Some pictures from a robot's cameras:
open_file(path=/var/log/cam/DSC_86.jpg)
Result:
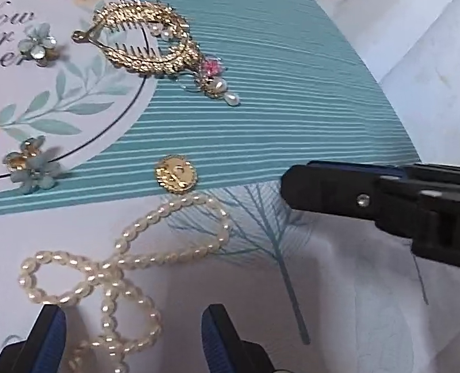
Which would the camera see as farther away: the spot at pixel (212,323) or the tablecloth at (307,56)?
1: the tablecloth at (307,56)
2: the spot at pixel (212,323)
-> 1
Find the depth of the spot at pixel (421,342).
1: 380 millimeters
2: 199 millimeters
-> 2
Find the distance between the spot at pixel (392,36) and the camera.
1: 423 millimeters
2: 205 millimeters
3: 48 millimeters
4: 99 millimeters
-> 1
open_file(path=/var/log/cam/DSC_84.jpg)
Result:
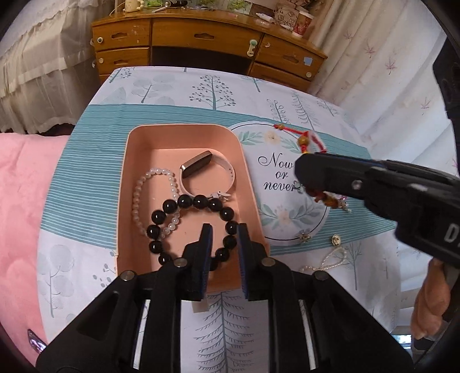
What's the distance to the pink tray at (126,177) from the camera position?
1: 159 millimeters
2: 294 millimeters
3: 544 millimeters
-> 1
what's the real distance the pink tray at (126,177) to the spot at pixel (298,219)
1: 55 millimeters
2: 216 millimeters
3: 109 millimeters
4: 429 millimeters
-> 2
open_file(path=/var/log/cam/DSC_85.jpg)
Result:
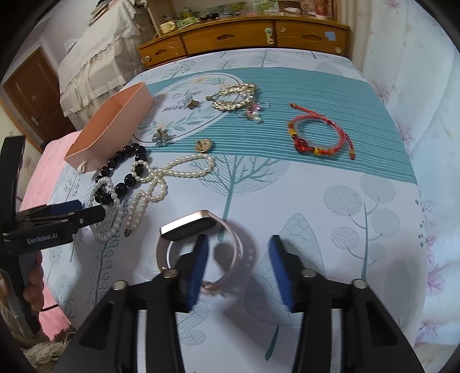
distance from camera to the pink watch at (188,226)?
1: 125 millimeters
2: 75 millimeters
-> 1
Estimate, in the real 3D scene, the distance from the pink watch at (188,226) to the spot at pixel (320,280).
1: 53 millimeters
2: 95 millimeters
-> 2
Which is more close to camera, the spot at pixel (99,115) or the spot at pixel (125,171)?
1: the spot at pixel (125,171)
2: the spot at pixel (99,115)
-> 1
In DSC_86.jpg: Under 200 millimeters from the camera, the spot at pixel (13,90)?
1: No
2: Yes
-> 2
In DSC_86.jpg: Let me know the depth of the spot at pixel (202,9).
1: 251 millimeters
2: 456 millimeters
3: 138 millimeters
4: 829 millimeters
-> 1
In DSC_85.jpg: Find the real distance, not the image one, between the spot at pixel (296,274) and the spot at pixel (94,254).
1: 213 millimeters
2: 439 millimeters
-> 1
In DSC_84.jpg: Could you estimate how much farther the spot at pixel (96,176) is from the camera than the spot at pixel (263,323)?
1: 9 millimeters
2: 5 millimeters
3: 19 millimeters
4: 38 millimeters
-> 4
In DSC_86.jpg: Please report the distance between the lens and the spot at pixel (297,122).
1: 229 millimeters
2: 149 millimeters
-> 1
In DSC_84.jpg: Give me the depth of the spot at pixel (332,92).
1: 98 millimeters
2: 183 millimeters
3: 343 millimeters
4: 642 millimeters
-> 4
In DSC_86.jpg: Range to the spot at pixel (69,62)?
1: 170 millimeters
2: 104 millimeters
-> 1
